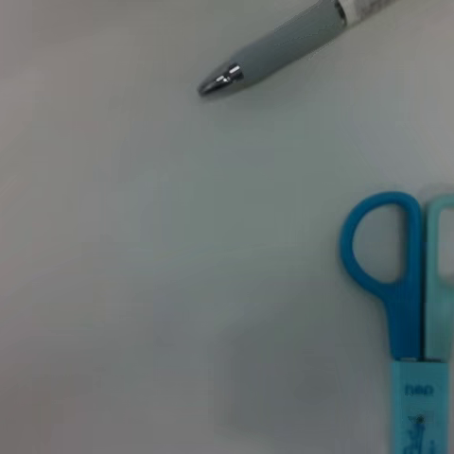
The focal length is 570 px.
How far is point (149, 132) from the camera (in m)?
0.200
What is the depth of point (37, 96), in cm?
20.4
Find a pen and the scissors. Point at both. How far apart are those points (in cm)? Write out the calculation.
Pen: pixel (323, 21), depth ≈ 19.3 cm
Scissors: pixel (422, 305), depth ≈ 18.6 cm
Difference across the image ≈ 9.9 cm
Depth difference = 19.3 - 18.6 = 0.7 cm
Total distance = √(difference across the image² + depth difference²) = √(9.9² + 0.7²) = 9.9 cm
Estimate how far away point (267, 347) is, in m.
0.189
